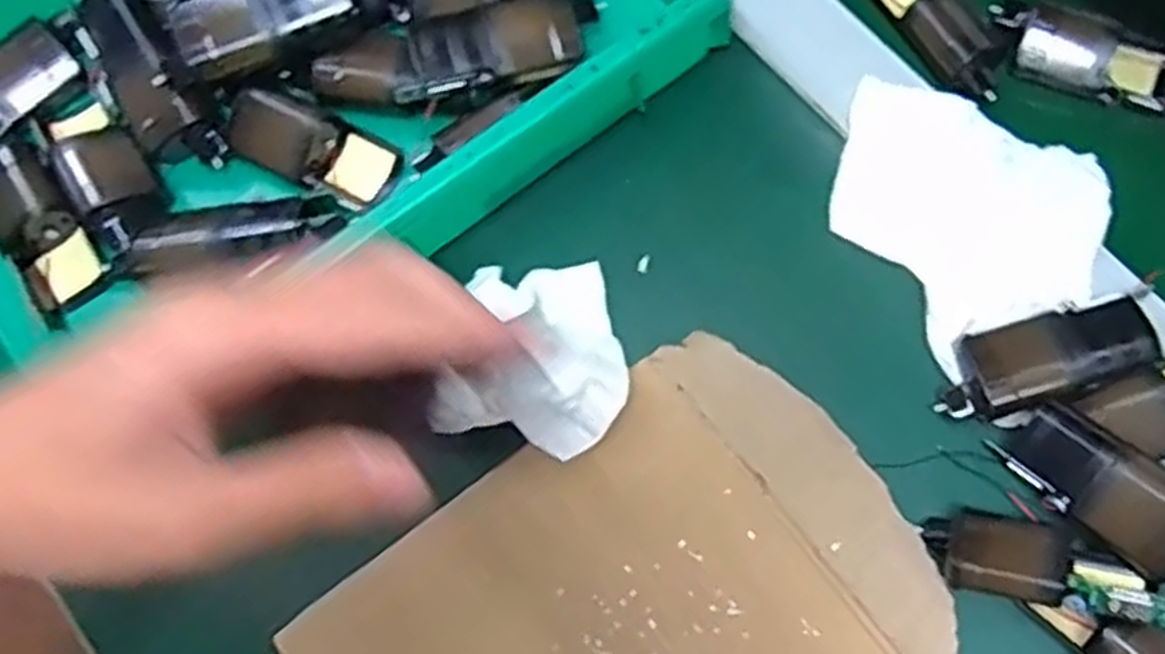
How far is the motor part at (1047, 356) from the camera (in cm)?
39.2
